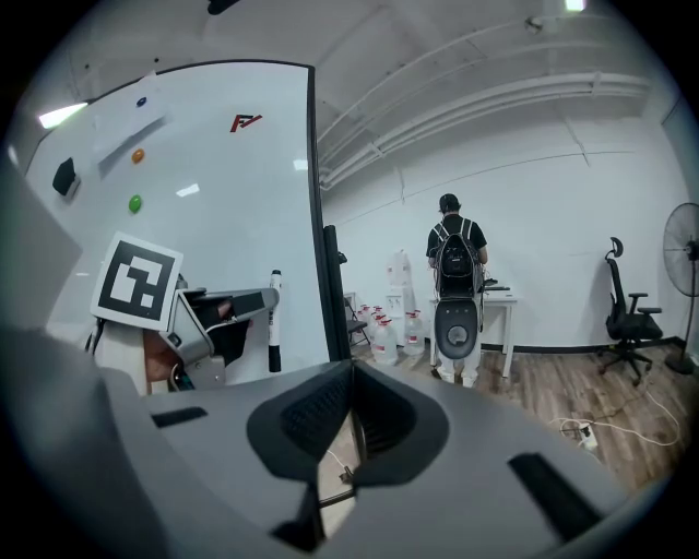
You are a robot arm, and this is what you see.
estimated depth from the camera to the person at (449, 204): 49 inches
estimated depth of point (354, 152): 93 inches
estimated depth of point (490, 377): 47 inches
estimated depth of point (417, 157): 83 inches
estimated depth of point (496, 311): 62 inches
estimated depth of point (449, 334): 45 inches
